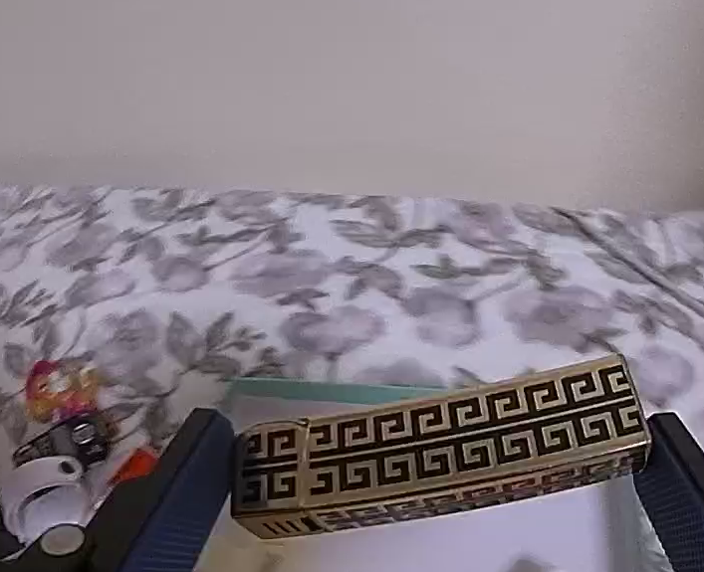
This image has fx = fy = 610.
The spot at pixel (x=325, y=386) closer than 200 mm to the lens? Answer: no
Range to the spot at pixel (x=521, y=148)? Answer: 503 mm
camera to the spot at pixel (x=184, y=494) distance pls Answer: 95 mm
Next, the distance between the spot at pixel (x=184, y=494) and the spot at pixel (x=625, y=66). Answer: 474 mm
depth from camera for the spot at pixel (x=583, y=348) Answer: 388 mm
In this image, is the spot at pixel (x=303, y=232) over 1000 mm away from the camera? Answer: no
